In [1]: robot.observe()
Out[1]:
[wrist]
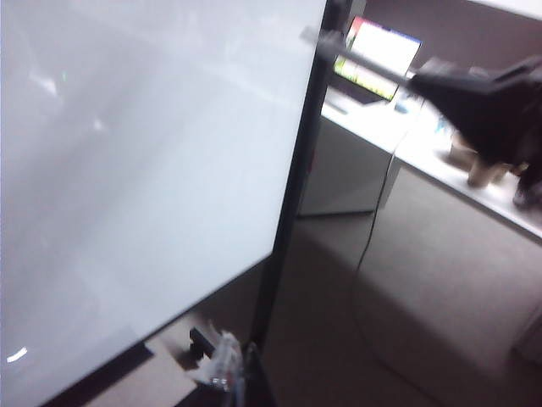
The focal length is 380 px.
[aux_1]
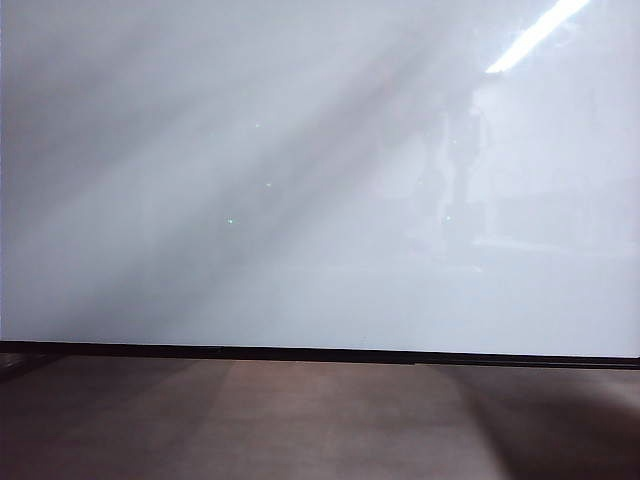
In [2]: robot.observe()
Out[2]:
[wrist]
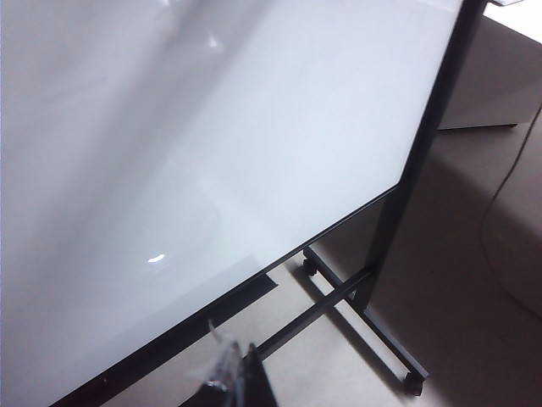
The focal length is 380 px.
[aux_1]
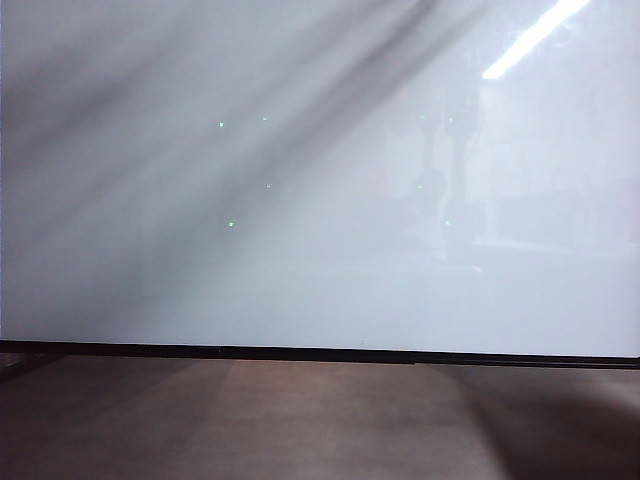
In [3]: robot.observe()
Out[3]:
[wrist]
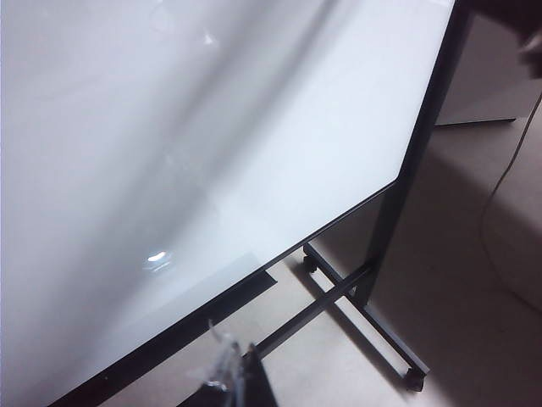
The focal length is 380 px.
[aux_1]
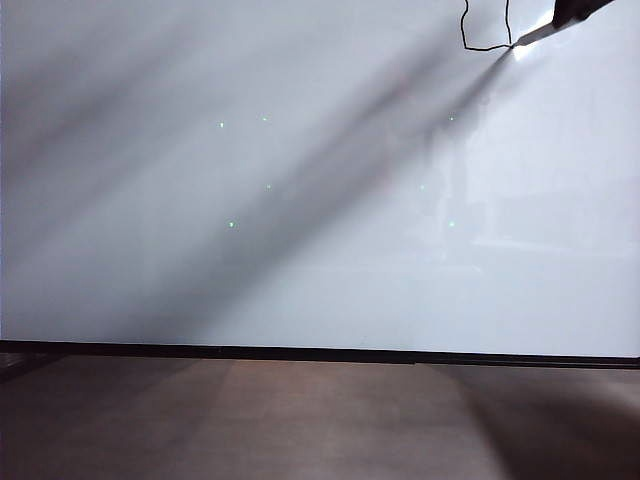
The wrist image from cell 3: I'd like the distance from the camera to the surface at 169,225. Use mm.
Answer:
Somewhere near 413 mm.
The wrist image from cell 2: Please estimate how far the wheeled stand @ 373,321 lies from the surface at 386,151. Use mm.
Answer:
Estimated: 716 mm.
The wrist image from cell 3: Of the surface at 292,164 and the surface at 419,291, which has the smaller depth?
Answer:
The nearer one is the surface at 292,164.
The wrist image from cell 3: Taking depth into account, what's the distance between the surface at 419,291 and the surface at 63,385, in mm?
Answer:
1135 mm or so.
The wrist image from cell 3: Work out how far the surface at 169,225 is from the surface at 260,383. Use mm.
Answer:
That's roughly 351 mm.
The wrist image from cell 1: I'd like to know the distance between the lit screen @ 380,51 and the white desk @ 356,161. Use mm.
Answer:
roughly 565 mm
